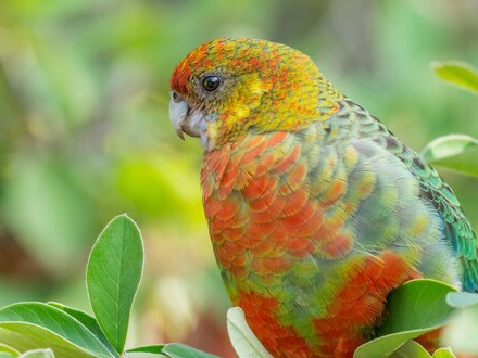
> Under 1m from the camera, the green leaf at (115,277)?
Yep
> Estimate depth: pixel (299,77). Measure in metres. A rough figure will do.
Around 0.65m
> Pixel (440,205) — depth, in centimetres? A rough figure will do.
Around 61cm
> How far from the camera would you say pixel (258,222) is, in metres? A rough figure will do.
Around 0.59m
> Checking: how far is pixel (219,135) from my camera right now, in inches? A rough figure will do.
Around 25in
